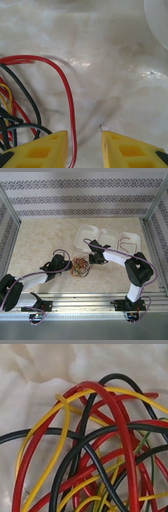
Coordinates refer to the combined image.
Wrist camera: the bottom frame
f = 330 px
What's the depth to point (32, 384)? 6.5 inches.
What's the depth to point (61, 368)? 7.0 inches.
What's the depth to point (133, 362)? 8.4 inches.
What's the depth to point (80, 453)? 6.4 inches.
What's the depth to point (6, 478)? 5.8 inches.
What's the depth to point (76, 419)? 6.9 inches.
